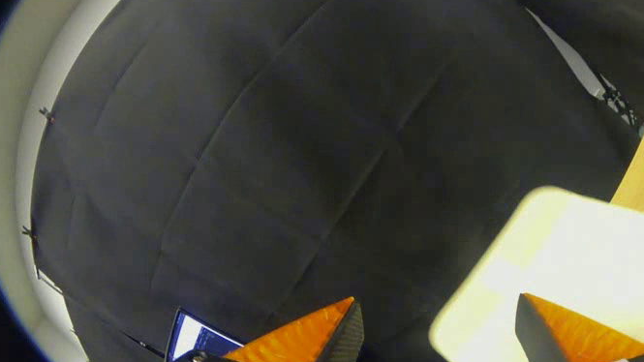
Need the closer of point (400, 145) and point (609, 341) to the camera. point (609, 341)
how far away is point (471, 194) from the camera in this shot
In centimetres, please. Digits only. 77.5
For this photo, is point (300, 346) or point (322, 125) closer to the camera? point (300, 346)
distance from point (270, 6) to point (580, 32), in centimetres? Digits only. 84.4
